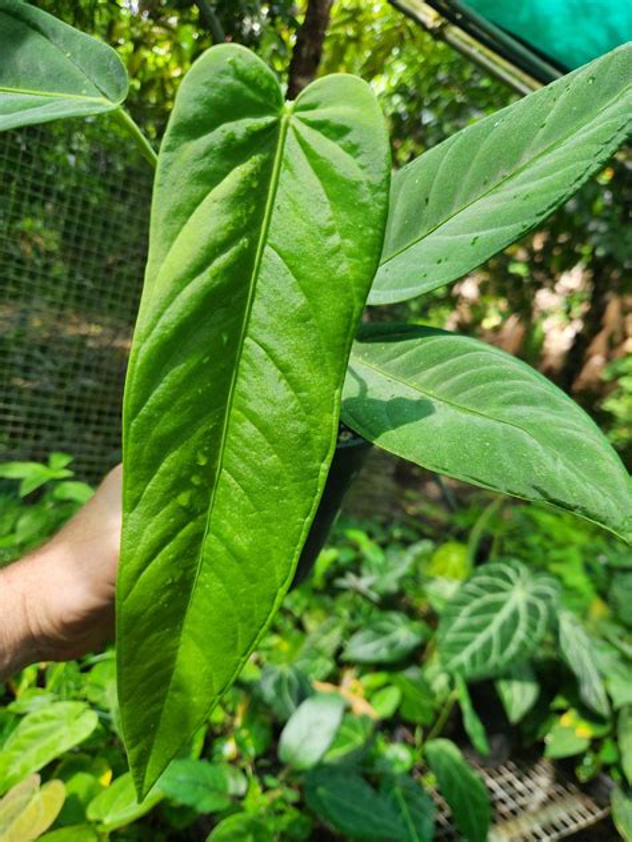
Q: Measure the straight-line distance from the elongated anthurium leaf at (235,376) to the leaf midrib at (236,364). (in centimetres)
A: 0.5 cm
Q: What is the distance between the camera and the elongated anthurium leaf at (235,376) (centimetres)?
A: 34.3 cm
Q: How far from the camera would you say the leaf midrib at (236,364) is (centimetres)?
A: 34.2 cm
Q: Measure the green stem at (136,136) to the plant pot at (332,497), straight line. (in centimetres)
A: 26.7 cm
Q: How far is pixel (204,113) from me, looking through this camera (centimetres)?
A: 33.3 cm
